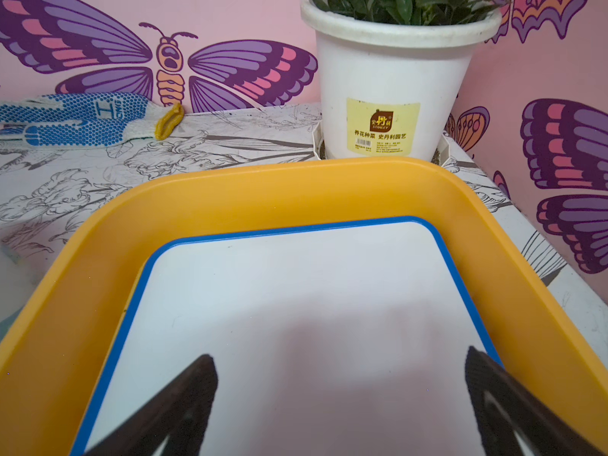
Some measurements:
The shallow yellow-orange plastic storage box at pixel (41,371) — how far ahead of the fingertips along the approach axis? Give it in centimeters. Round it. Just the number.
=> 1
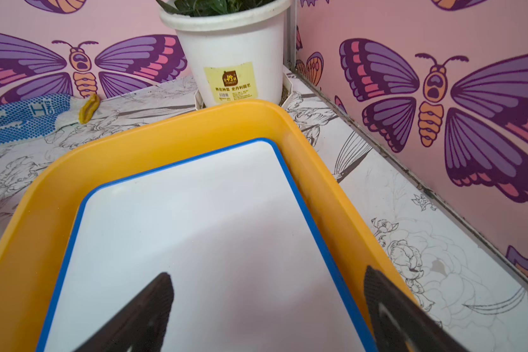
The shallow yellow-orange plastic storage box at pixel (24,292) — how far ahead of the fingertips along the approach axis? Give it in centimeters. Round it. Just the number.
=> 4
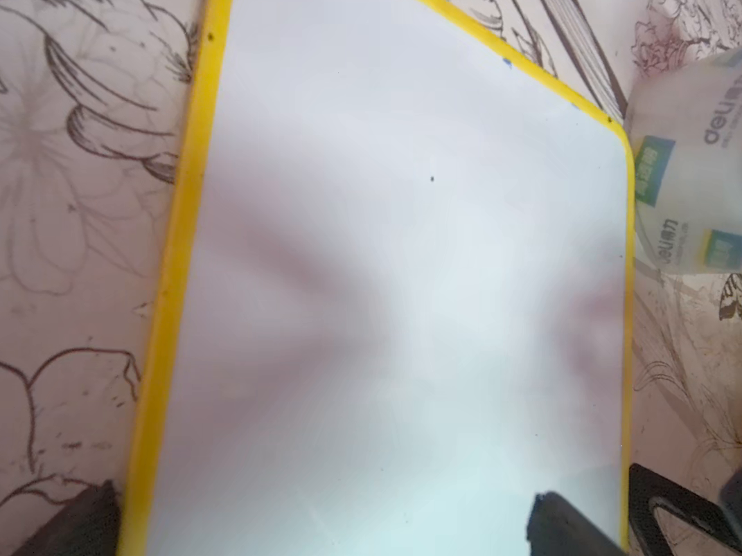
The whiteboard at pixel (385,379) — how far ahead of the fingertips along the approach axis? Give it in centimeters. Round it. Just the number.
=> 4
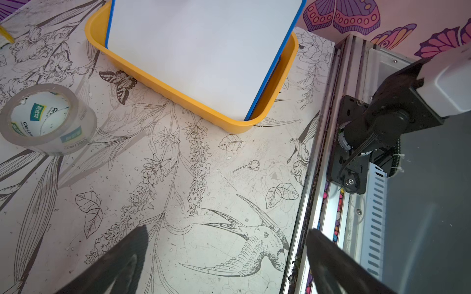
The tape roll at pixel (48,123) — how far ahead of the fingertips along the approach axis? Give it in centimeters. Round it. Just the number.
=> 22
